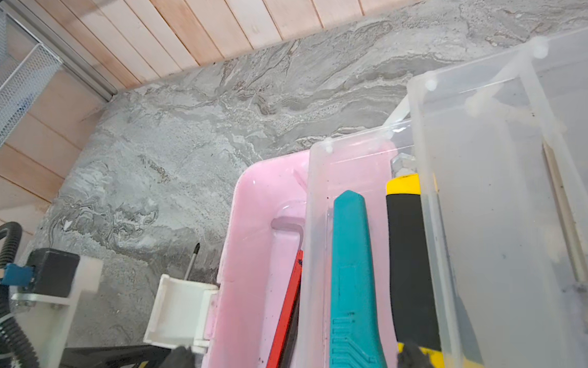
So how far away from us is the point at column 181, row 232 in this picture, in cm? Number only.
44.6

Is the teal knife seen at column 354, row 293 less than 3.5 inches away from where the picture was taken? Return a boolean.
false

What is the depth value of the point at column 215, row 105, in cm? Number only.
55.5

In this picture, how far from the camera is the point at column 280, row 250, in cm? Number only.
35.9

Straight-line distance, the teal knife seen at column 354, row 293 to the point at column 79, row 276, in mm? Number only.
201

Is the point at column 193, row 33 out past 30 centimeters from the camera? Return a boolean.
true

